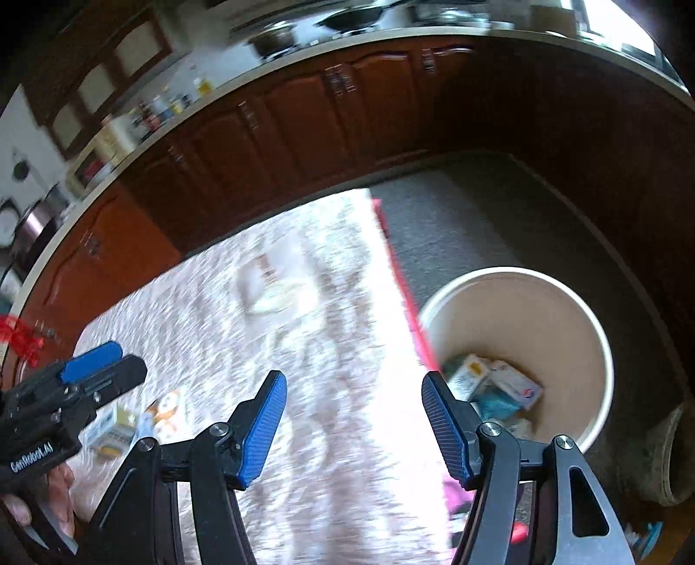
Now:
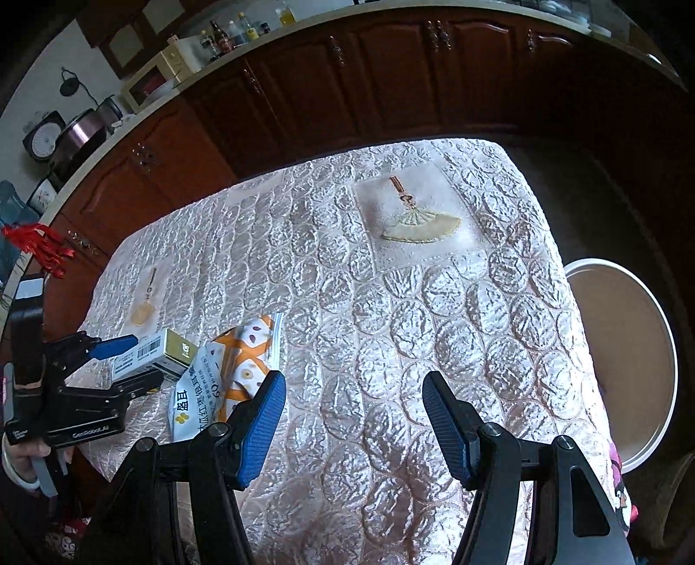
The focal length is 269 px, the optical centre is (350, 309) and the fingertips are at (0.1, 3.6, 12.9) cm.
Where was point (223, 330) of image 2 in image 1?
[152, 402]
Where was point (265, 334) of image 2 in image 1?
[174, 402]
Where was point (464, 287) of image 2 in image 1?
[302, 343]
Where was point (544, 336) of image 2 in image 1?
[361, 374]
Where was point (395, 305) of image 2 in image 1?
[255, 368]
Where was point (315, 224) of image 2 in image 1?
[208, 308]
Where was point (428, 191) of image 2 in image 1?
[286, 262]
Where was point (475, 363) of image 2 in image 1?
[307, 405]
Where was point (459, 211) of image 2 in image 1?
[306, 276]
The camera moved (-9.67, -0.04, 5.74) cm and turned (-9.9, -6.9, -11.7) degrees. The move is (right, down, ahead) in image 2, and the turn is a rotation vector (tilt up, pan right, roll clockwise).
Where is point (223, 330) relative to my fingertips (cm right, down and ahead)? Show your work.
In image 1: (152, 402)
Lens distortion: too large to triangulate
Depth by eye ≈ 22.8 cm
Right of the camera ≈ -11.6 cm
Down from the camera ≈ 1.9 cm
Offset = (right, down, depth) − fingertips = (-11.6, 1.9, 22.8) − (0.1, 3.6, 12.9) = (-11.7, -1.7, 9.9) cm
Between the fingers? no
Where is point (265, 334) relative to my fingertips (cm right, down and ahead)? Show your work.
In image 1: (174, 402)
Lens distortion: too large to triangulate
Depth by eye ≈ 18.7 cm
Right of the camera ≈ -6.1 cm
Down from the camera ≈ 1.8 cm
Offset = (right, down, depth) − fingertips = (-6.1, 1.8, 18.7) − (0.1, 3.6, 12.9) = (-6.2, -1.8, 5.8) cm
Between the fingers? no
